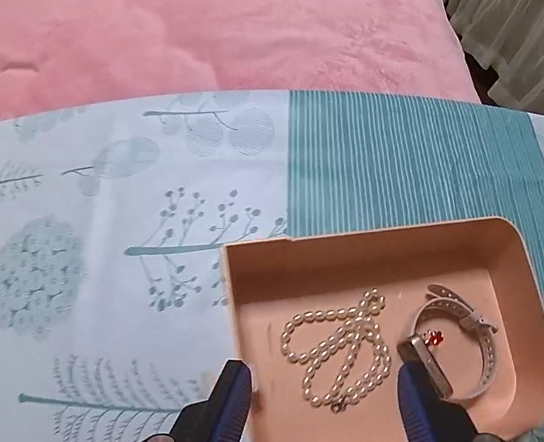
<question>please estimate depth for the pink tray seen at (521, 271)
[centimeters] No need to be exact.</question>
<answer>20 centimeters from the camera.</answer>
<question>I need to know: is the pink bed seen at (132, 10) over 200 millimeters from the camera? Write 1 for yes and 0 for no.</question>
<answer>1</answer>
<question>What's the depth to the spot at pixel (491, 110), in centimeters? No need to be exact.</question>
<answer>31 centimeters from the camera.</answer>
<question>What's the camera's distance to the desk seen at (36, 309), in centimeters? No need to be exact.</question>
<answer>I'd estimate 23 centimeters.</answer>
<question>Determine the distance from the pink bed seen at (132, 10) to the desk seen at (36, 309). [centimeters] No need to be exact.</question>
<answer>Roughly 55 centimeters.</answer>
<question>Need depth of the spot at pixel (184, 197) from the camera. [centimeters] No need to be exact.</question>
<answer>Roughly 27 centimeters.</answer>
